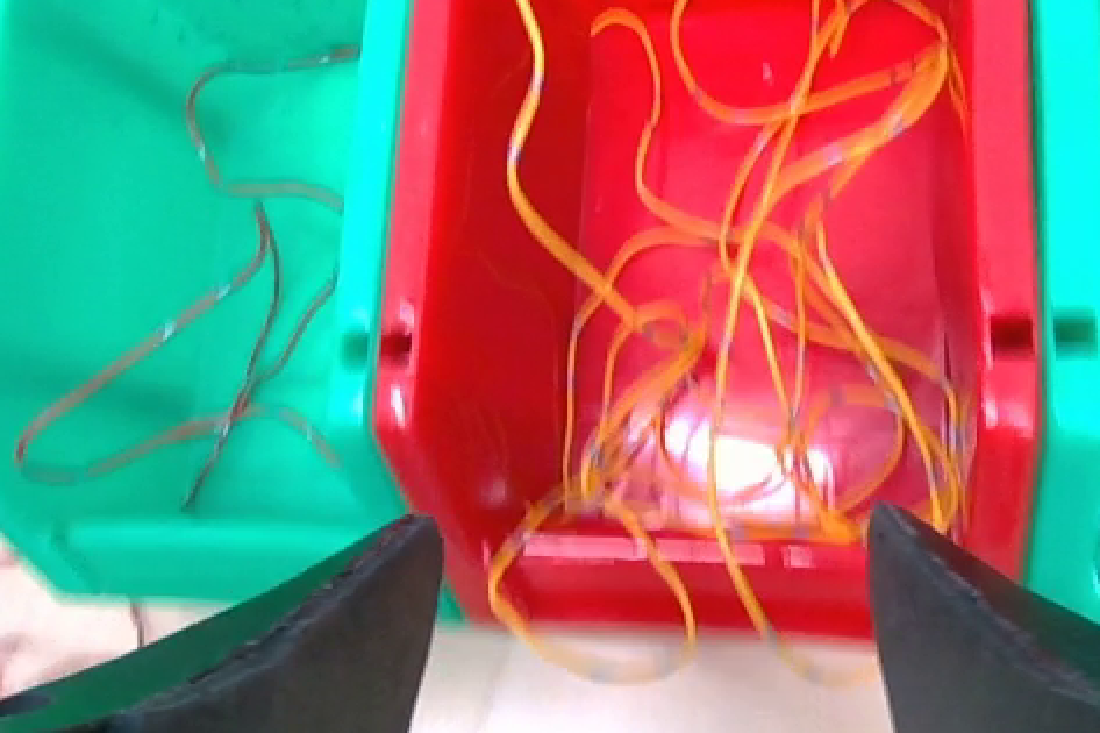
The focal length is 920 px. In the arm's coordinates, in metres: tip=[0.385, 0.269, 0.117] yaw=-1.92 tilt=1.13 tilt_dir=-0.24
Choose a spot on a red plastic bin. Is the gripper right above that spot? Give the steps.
Red plastic bin: pixel (496, 292)
Where the gripper would land: (706, 554)
Offset right in the image: about -0.044 m
Offset up in the image: about 0.059 m
Image right, in the arm's axes = (cos(yaw), sin(yaw)) = (cos(-1.92), sin(-1.92)) = (-0.342, -0.940)
Image up, in the arm's axes = (-sin(yaw), cos(yaw)) = (0.940, -0.342)
Move = offset right * image right + offset up * image up = -0.044 * (-0.342, -0.940) + 0.059 * (0.940, -0.342) = (0.071, 0.021) m
Target = tip + move = (0.385, 0.269) + (0.071, 0.021) = (0.456, 0.290) m
Length of the move = sqrt(0.071^2 + 0.021^2) = 0.074 m
Lined up (within 0.02 m)? 0.074 >= 0.02, so no
